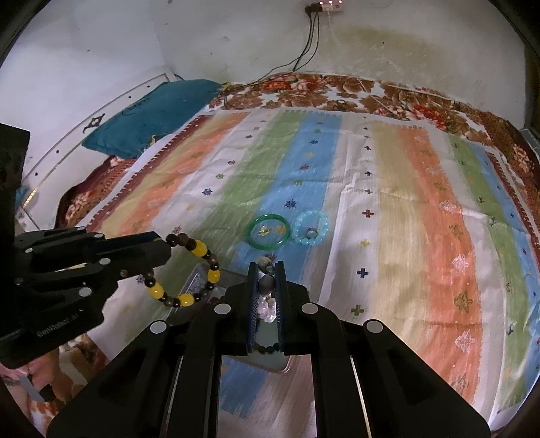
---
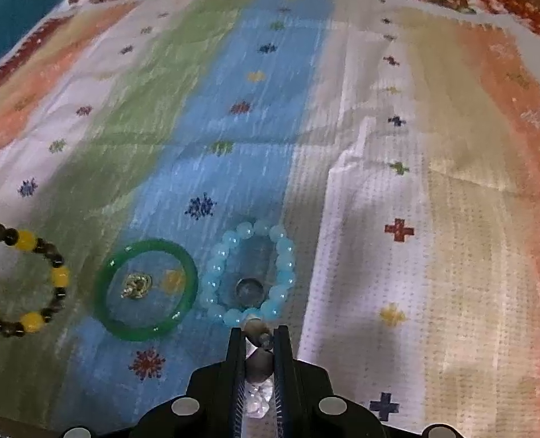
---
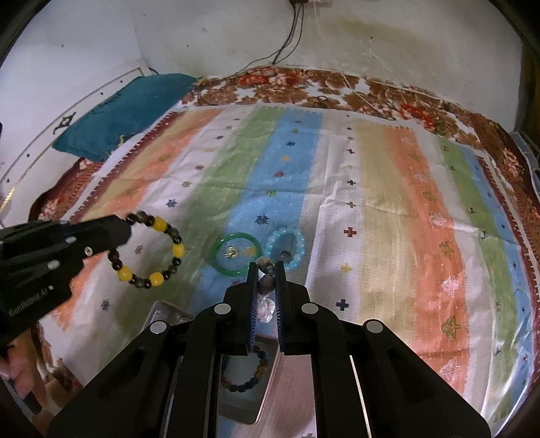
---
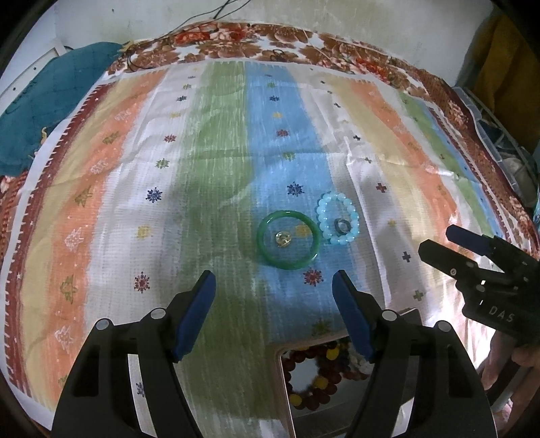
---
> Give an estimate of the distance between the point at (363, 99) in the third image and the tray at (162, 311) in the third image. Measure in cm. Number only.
82
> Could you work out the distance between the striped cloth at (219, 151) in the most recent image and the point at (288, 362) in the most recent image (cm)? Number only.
28
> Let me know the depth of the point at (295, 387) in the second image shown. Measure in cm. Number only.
8
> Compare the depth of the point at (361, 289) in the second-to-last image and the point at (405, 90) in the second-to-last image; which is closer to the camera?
point at (361, 289) in the second-to-last image
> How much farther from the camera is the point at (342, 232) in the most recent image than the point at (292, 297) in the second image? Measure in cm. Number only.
5
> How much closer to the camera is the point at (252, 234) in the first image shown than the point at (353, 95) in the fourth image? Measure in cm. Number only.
10
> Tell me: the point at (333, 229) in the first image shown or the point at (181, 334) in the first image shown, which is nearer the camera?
point at (181, 334) in the first image shown
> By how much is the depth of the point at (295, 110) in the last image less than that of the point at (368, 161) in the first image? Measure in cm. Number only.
7
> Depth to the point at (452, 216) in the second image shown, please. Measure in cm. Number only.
23
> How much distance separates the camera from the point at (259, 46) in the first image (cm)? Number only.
74
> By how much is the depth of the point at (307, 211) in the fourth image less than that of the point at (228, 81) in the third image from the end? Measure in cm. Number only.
8
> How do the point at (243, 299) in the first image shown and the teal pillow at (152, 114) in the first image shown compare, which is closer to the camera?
point at (243, 299) in the first image shown
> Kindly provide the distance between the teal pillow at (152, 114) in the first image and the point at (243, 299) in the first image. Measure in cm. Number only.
89
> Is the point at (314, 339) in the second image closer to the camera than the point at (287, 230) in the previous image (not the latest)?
Yes
